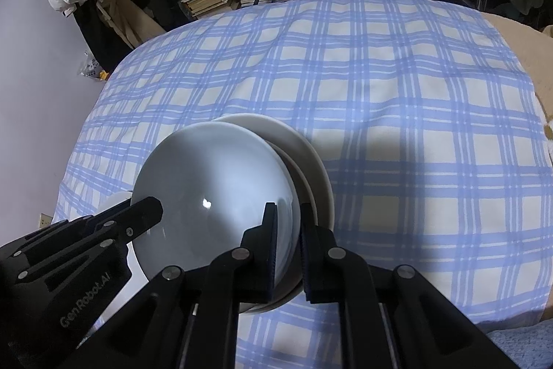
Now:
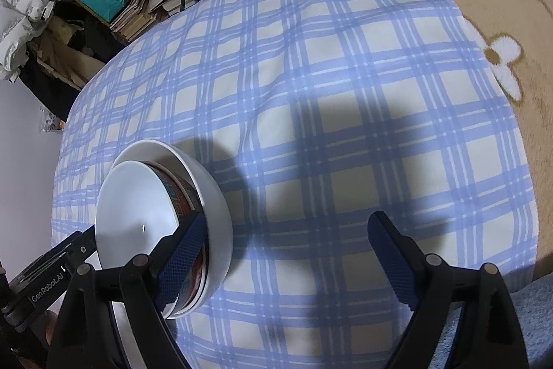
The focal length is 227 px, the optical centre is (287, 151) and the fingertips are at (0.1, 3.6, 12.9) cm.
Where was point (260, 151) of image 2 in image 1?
[364, 162]
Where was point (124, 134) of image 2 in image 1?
[196, 102]
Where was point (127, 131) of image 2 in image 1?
[200, 100]
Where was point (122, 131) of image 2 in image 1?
[193, 98]
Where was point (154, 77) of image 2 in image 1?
[244, 56]
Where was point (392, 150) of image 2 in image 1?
[473, 190]
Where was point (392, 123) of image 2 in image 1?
[476, 168]
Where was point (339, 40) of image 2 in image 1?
[446, 84]
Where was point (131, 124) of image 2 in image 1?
[207, 94]
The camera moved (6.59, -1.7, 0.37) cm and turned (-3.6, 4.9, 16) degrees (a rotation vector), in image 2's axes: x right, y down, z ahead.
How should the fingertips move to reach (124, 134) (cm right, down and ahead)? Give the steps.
Same point in image 1: (196, 102)
Lens distortion: too large to triangulate
Depth ≈ 24.0 cm
Right of the camera ≈ -21.2 cm
Down from the camera ≈ -2.2 cm
Offset = (right, down, depth) − fingertips = (-21.2, -2.2, 24.0) − (0.1, 3.6, 12.9) = (-21.3, -5.8, 11.1) cm
Would the fingertips close on that exact spot? no
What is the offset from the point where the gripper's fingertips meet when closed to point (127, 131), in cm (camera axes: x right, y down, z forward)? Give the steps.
Same point in image 1: (200, 100)
Lens distortion: too large to triangulate
Depth ≈ 24.1 cm
Right of the camera ≈ -20.9 cm
Down from the camera ≈ -2.6 cm
Offset = (right, down, depth) − fingertips = (-20.9, -2.6, 24.1) − (0.1, 3.6, 12.9) = (-21.0, -6.2, 11.2) cm
Would the fingertips close on that exact spot? no
